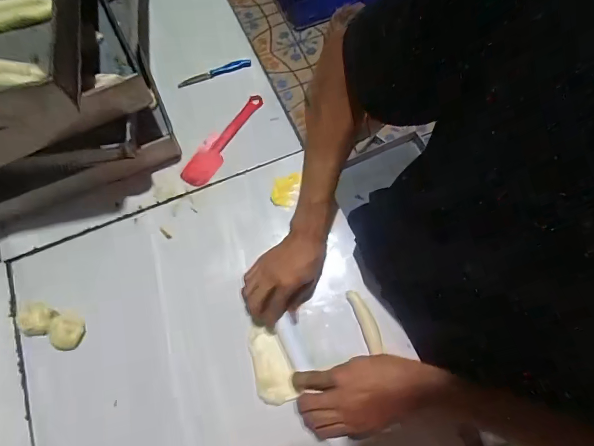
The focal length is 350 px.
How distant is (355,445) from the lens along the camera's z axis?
0.439 meters

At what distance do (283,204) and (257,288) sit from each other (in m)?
0.152

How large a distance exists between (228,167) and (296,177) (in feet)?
0.366

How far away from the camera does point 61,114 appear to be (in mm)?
416

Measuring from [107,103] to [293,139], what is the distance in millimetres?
280

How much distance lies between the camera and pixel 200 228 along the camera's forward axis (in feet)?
1.793

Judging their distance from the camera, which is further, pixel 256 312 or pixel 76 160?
pixel 76 160

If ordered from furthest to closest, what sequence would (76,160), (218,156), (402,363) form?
1. (218,156)
2. (76,160)
3. (402,363)

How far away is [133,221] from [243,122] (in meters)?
0.240

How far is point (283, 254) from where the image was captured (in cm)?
45.8

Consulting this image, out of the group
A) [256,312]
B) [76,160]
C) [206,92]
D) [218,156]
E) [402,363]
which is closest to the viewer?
[402,363]

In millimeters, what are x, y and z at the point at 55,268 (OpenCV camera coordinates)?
(-353, 66, 512)

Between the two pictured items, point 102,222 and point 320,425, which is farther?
point 102,222

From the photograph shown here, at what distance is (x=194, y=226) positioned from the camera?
0.547m

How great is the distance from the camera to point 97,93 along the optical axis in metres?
0.429

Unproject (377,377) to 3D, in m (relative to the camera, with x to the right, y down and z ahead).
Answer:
(0.090, 0.174, 0.396)

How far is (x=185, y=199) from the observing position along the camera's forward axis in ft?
1.828

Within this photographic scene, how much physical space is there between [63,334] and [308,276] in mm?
343

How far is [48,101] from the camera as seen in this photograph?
15.28 inches

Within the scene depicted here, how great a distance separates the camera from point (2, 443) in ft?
1.460

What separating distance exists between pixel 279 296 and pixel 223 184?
0.216m

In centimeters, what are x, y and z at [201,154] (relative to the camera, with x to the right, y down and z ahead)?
(-15.9, -11.4, 58.2)

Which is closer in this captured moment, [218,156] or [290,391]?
[290,391]
